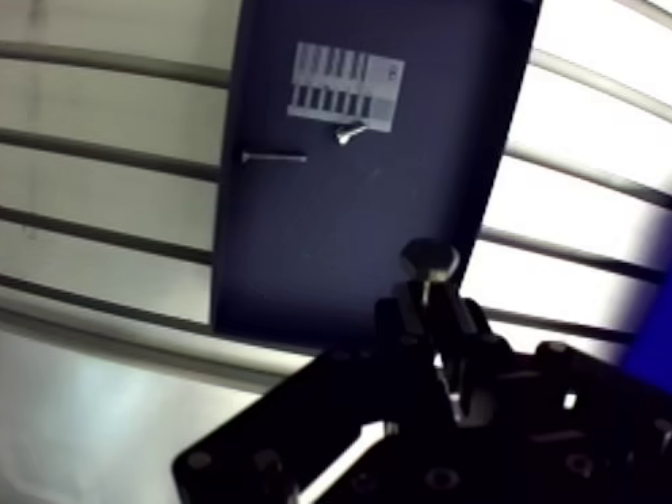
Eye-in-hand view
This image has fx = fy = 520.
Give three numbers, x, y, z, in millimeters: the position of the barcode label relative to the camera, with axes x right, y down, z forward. [6, -80, 235]
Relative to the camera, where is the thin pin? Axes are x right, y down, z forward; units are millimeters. [-28, -46, 246]
